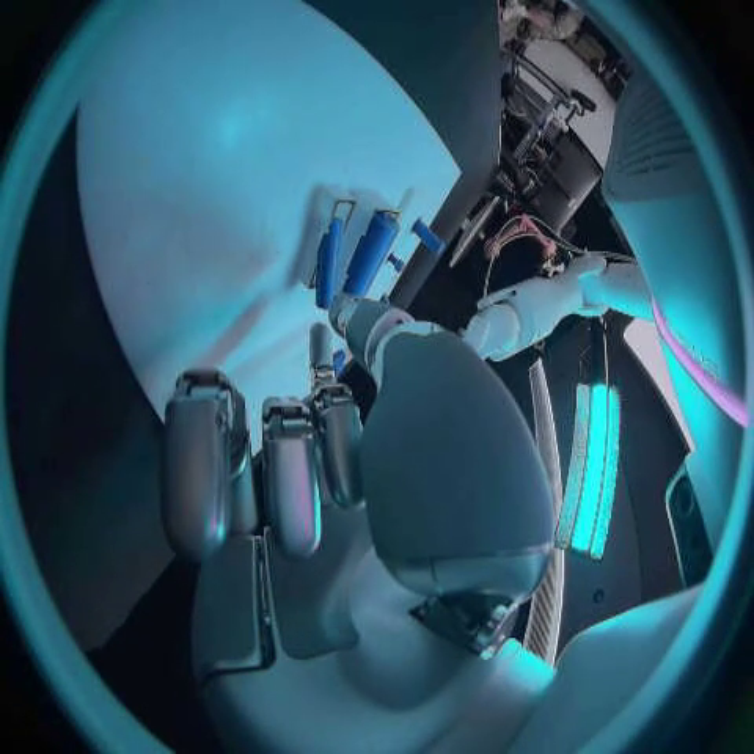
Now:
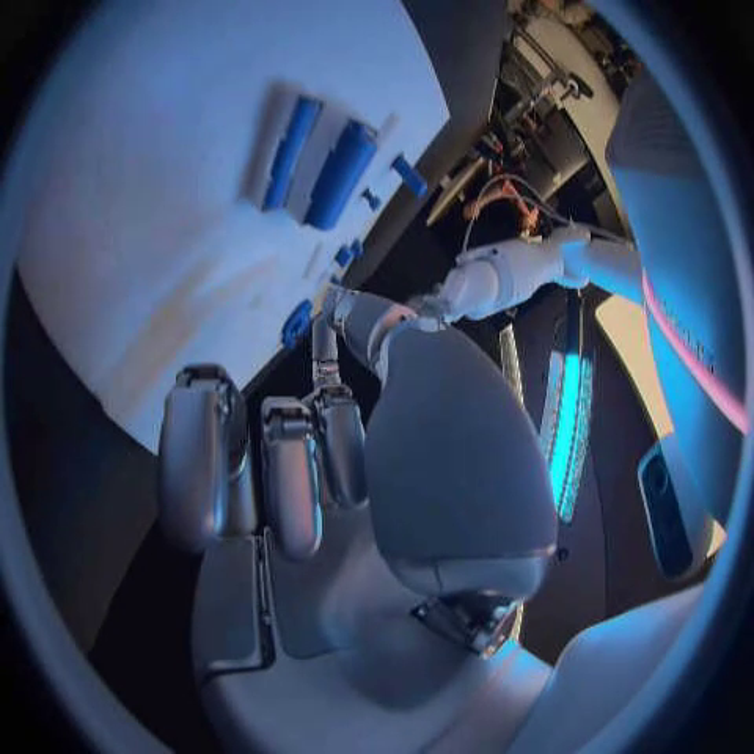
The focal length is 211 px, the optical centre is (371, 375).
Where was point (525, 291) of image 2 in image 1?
[546, 326]
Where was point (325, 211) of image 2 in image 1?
[359, 284]
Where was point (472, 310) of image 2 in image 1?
[495, 351]
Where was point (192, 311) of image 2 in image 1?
[248, 366]
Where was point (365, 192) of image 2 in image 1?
[389, 257]
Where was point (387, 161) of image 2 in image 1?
[407, 228]
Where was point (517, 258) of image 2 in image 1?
[536, 295]
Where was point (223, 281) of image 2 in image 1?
[274, 342]
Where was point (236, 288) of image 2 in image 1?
[284, 347]
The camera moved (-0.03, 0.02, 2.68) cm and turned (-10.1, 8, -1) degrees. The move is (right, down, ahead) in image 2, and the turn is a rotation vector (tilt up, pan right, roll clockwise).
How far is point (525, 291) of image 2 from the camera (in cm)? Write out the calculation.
Match in image 1: (546, 326)
Lens distortion: too large to triangulate
Estimated depth: about 35.3 cm
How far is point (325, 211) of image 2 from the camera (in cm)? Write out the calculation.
Match in image 1: (359, 284)
Lens distortion: too large to triangulate
Estimated depth: about 12.1 cm
